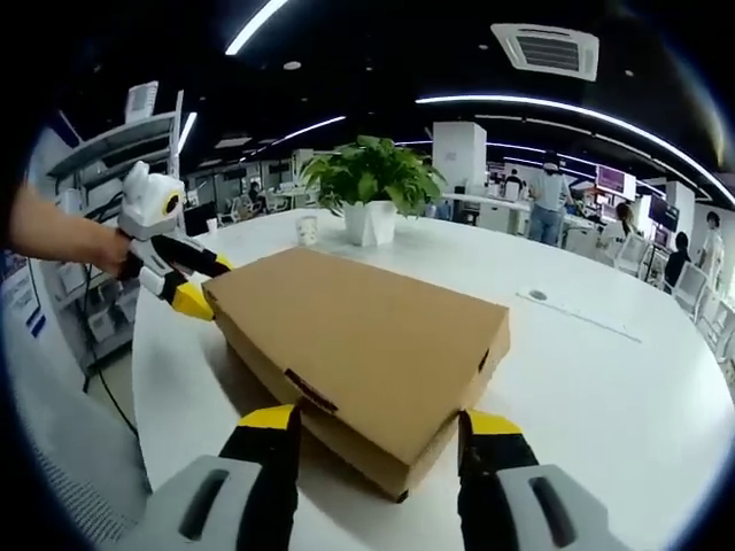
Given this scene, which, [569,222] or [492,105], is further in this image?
[492,105]

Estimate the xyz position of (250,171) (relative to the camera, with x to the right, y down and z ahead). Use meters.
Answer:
(-3.541, -3.521, 5.388)

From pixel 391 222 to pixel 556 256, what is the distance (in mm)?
571

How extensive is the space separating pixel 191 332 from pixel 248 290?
230mm

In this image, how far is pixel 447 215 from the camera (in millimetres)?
3962

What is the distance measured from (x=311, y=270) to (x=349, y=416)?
14.8cm

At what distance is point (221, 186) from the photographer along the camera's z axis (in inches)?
197.58

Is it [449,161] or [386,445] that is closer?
[386,445]

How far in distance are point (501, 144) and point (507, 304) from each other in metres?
6.462

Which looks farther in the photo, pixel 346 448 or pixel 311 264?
pixel 311 264

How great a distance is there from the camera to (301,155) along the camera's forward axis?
5.613m

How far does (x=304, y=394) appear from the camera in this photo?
10.5 centimetres

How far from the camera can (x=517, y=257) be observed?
0.606 meters

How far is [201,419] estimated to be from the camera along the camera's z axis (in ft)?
0.561

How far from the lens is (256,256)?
0.622m

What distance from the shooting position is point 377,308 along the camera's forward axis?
0.162 metres

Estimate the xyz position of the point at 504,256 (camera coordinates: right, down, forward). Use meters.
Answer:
(0.358, -0.118, 0.614)

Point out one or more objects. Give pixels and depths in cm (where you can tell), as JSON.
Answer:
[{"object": "box", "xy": [368, 339], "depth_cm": 13.5}, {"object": "round cable port", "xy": [538, 295]}]
